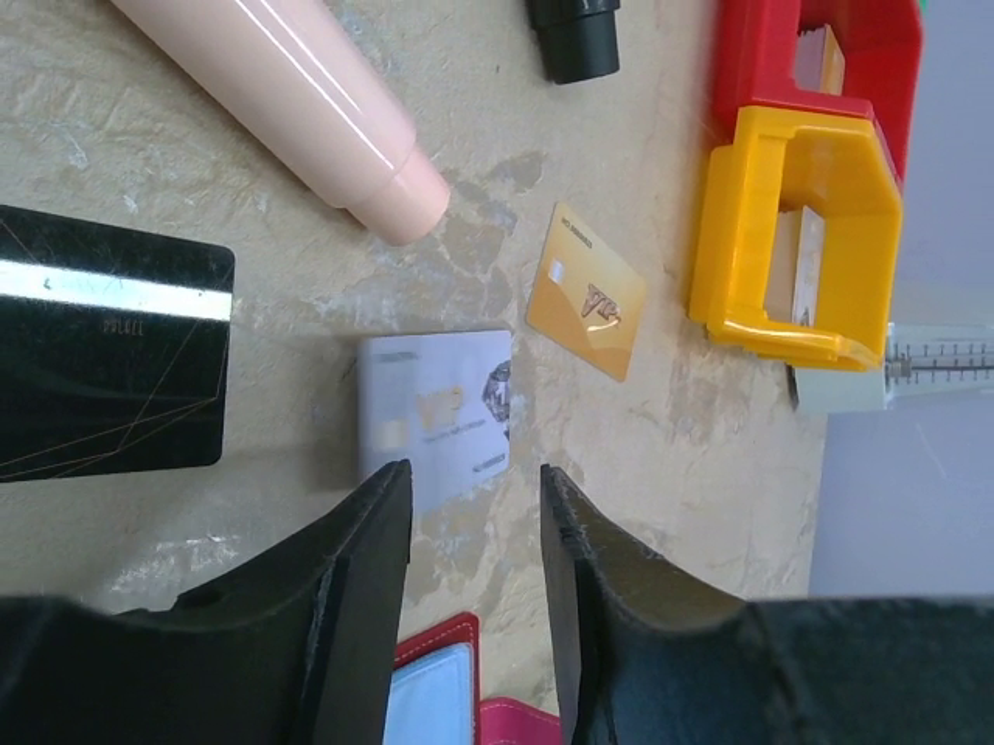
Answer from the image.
Q: In a horizontally flipped, selfie-style version of this photo, is the black card at (115, 314) on the right or left?
A: Right
Q: If the black card at (115, 314) is to end up where the gold card at (587, 295) is now, must it go right or left in the camera view?
A: Right
Q: If the camera moved only as far as the black card at (115, 314) is away, would it still fall short of the gold card at (587, 295)?
A: Yes
Q: Assuming they are the same real size, which would fill less of this camera's frame, the gold card at (587, 295) or the black card at (115, 314)?
A: The gold card
